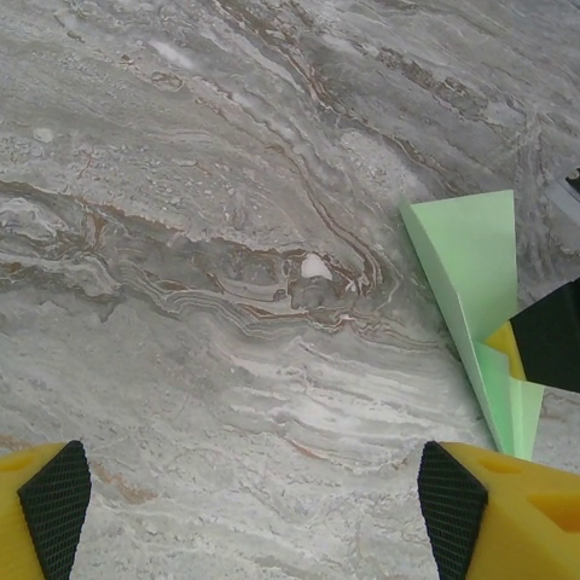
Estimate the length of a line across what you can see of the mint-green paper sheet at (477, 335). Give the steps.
Physical span ≈ 16.1 cm
Opposite edges: (456, 199), (493, 436)
Span in the image = √((493 − 456)² + (436 − 199)²) = 240 px
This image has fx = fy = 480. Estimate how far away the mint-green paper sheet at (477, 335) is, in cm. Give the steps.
Distance from the camera = focal length × physical span / span in the image = 480 × 16.1 / 240 = 32.2 cm
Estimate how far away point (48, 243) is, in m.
0.249
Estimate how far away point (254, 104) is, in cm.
33.9
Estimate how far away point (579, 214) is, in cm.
25.7
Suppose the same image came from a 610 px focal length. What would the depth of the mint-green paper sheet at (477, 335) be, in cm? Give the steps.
Distance from the camera = focal length × physical span / span in the image = 610 × 16.1 / 240 = 40.9 cm
